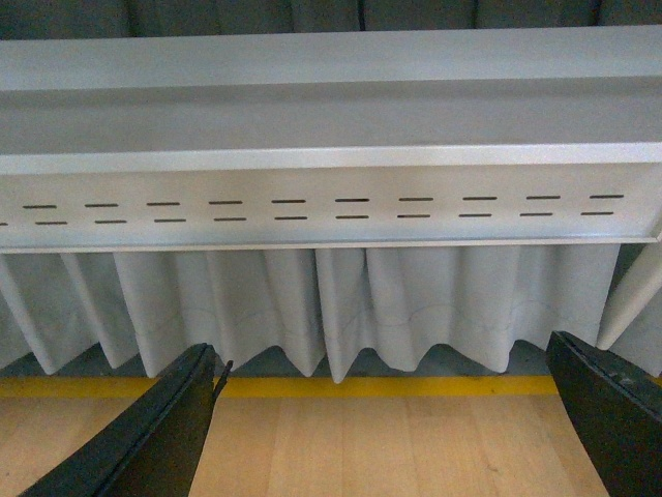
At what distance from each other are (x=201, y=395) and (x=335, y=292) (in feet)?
1.932

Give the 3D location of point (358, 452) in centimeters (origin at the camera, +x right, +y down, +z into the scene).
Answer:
(4.7, 34.4, 70.8)

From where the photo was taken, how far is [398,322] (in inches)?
29.21

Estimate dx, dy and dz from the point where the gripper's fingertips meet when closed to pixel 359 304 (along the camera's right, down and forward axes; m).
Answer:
(0.042, 0.070, 0.641)

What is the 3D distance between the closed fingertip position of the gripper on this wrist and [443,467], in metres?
0.679

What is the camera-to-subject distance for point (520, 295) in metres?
0.754

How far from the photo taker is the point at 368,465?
2.258 feet

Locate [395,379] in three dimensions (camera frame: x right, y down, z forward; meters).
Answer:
(0.129, 0.253, 0.826)

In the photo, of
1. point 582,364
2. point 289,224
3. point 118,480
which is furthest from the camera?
point 289,224

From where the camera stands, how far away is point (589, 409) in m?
0.085

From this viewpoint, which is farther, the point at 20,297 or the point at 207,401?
the point at 20,297

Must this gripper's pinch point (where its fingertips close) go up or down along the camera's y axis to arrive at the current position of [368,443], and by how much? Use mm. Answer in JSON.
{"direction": "down", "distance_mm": 312}

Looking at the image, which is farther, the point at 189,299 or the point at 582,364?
the point at 189,299

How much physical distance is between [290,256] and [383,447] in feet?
1.220

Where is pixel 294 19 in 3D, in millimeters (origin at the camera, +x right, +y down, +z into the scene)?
(-48, -304, 530)

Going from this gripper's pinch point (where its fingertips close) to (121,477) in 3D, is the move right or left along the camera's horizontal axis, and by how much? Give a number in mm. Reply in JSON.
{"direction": "left", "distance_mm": 40}

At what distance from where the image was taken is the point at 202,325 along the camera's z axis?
0.762 metres

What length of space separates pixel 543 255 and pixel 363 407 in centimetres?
42.3

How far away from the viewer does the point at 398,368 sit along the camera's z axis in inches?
31.04

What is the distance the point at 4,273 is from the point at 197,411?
0.793 meters

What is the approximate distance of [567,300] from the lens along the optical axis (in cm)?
70.6

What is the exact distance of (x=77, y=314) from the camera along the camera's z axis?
0.799 meters

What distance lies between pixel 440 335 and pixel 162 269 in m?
0.508

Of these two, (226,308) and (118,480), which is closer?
(118,480)

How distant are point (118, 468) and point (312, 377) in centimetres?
79.9

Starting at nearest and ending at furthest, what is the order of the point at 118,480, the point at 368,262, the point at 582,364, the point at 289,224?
the point at 118,480 < the point at 582,364 < the point at 289,224 < the point at 368,262

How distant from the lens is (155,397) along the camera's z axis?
0.255 feet
